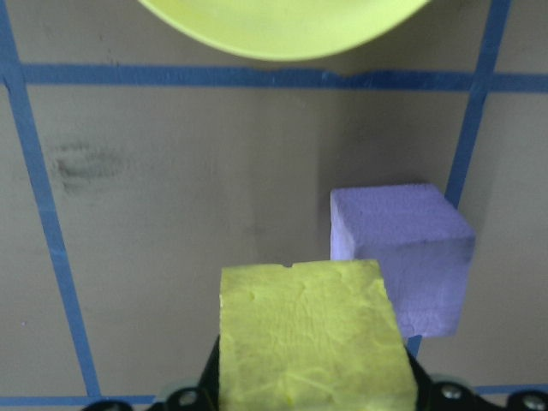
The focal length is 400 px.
What's the range from the camera to the spot at pixel (161,39)?
From where the picture was taken, the spot at pixel (161,39) is about 0.191 m away.
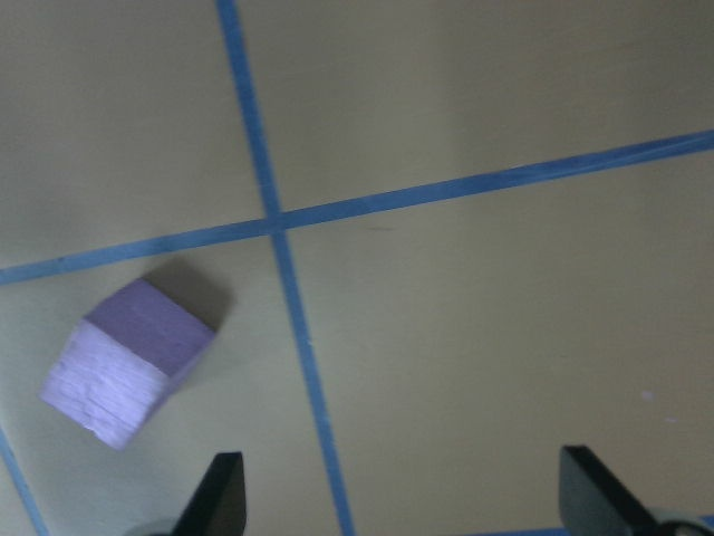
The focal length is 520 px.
What's the range from the camera to the spot at pixel (542,468)?
From where the picture was taken, the spot at pixel (542,468) is about 0.322 m away.
